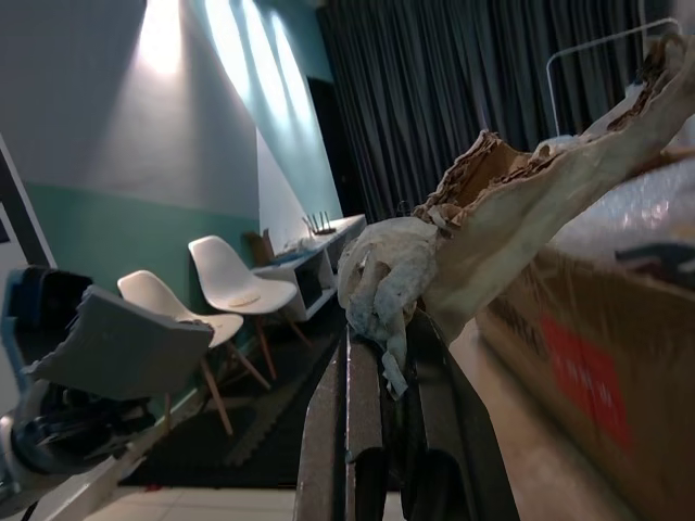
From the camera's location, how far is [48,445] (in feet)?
0.767

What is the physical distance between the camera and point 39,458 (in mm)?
237
